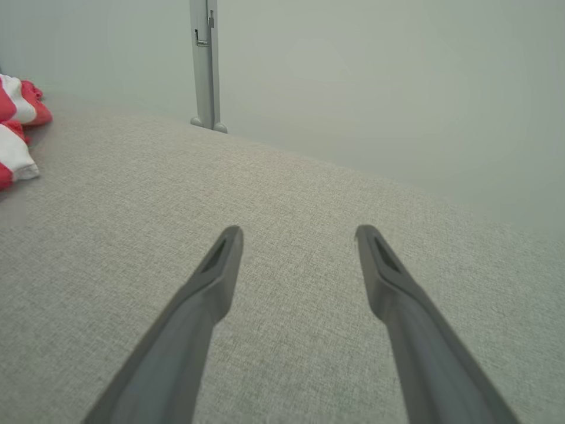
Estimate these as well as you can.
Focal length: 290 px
Depth reading at pixel <97, 162>?
1: 7.8 centimeters
2: 14.9 centimeters
3: 4.0 centimeters
4: 28.7 centimeters
4: 28.7 centimeters
nearer the camera? pixel <248, 35> or pixel <426, 59>
1: pixel <248, 35>
2: pixel <426, 59>
2: pixel <426, 59>
Not the pixel distance, the real one: how far is pixel <97, 162> from pixel <239, 402>?
1: 26.2 centimeters
2: 115.3 centimeters
3: 12.5 centimeters
4: 55.0 centimeters
1: 26.2 centimeters
